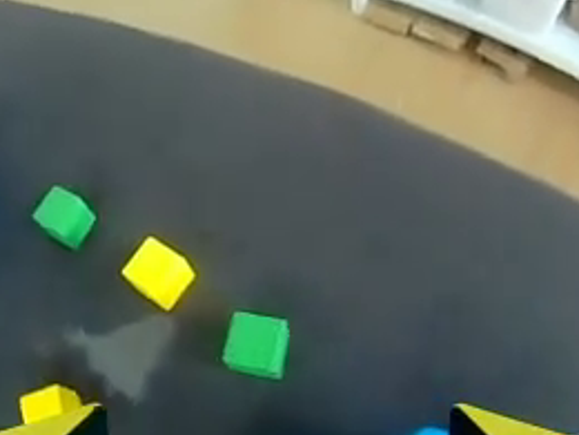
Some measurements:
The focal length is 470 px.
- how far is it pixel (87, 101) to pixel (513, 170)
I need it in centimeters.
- 36.8 cm
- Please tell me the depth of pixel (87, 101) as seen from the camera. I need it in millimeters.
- 399 mm
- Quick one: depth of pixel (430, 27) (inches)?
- 54.8 in
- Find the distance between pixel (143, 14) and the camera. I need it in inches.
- 65.2 in
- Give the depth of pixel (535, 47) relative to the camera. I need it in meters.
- 1.214 m
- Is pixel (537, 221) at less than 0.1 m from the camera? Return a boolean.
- False
